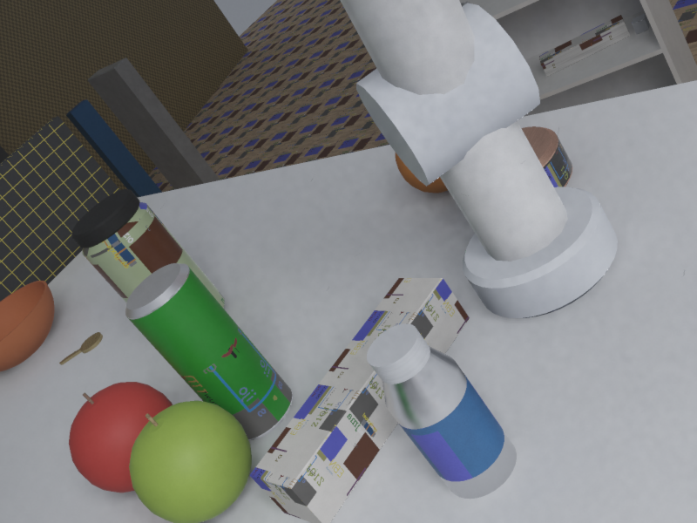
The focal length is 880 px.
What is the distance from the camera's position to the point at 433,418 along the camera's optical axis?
44.2 centimetres

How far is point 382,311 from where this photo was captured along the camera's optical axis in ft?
1.94

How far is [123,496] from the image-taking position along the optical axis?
674mm

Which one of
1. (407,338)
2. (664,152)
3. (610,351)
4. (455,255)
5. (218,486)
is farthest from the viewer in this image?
(455,255)

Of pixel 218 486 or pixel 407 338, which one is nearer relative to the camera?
pixel 407 338

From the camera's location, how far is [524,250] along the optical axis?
21.74 inches

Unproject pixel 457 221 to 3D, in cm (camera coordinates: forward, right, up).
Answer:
(71.3, 8.9, 3.2)

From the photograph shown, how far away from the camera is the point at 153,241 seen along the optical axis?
0.77 metres

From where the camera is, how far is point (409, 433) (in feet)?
1.50

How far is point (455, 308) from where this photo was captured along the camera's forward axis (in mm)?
591

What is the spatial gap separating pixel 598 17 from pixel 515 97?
1578 millimetres

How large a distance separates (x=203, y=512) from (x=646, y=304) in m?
0.30

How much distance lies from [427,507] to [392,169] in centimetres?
44.3

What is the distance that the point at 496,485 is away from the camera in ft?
1.53

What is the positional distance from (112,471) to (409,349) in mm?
295

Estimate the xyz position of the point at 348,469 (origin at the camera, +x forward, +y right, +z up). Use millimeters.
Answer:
(529, 0, -125)

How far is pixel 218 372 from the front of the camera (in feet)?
1.96

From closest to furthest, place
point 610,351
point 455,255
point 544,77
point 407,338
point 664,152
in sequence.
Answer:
point 407,338 < point 610,351 < point 664,152 < point 455,255 < point 544,77

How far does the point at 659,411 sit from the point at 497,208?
157mm

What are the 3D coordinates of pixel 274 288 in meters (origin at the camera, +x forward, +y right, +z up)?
(0.806, -0.068, -0.025)

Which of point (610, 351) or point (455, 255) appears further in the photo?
point (455, 255)

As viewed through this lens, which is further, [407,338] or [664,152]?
[664,152]

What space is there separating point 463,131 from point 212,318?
0.21m
